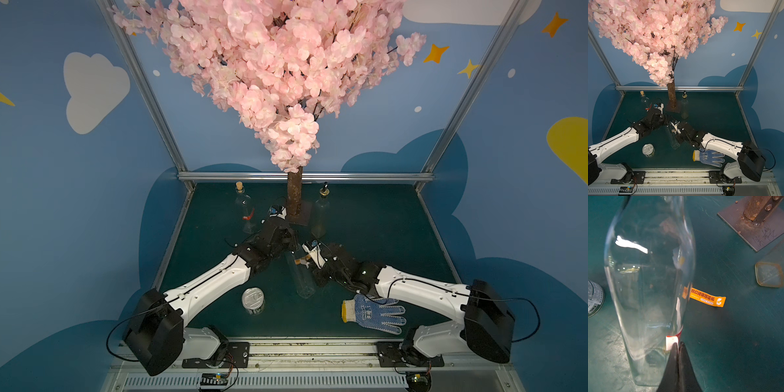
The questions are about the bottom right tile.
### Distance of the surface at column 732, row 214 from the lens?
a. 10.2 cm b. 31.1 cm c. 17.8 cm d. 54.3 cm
b

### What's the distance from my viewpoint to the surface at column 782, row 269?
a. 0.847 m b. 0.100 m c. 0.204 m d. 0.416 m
c

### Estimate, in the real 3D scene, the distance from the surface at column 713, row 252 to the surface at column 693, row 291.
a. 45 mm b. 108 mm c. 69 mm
b

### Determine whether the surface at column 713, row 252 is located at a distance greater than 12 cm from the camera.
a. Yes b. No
a

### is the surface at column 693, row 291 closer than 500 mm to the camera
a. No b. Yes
b

